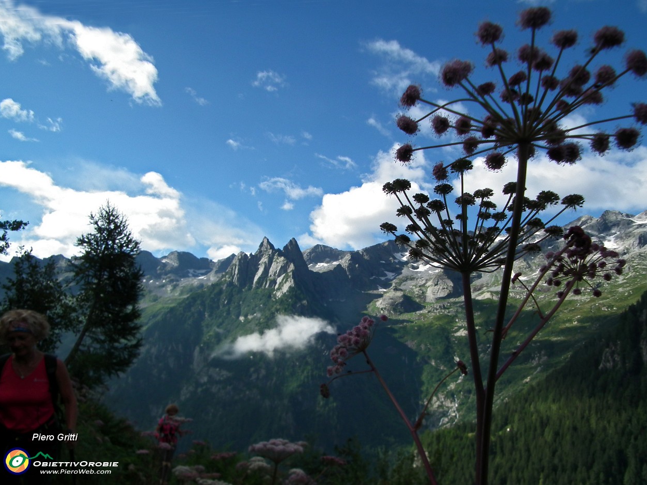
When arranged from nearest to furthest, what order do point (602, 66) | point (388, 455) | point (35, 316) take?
point (602, 66)
point (35, 316)
point (388, 455)

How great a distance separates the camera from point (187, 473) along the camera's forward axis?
8168mm

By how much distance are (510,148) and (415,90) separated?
1343 mm

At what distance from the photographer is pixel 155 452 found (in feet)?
44.5

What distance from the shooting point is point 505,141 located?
409 cm

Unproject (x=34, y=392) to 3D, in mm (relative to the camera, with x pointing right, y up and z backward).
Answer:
(-3972, -2068, -5271)

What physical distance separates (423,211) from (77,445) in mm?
11378

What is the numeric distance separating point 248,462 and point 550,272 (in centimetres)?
804

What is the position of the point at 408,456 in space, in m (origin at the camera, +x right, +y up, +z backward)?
(2.47, -6.19, -11.12)

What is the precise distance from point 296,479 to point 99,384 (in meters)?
26.8

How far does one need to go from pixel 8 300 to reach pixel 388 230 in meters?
32.7

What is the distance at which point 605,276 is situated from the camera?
5116 millimetres

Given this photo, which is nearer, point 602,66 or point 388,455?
point 602,66

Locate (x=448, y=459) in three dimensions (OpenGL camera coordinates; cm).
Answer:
(373, -645, -1143)

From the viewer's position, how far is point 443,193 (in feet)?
19.5

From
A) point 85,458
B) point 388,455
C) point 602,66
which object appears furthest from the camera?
point 388,455

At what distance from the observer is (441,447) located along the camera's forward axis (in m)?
11.5

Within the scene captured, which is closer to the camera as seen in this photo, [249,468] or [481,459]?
[481,459]

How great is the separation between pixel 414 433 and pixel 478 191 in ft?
12.0

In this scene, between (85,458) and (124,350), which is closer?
(85,458)

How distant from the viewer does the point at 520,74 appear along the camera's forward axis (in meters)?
5.09

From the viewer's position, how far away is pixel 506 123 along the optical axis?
3.91 metres

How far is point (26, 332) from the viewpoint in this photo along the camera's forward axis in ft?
17.8
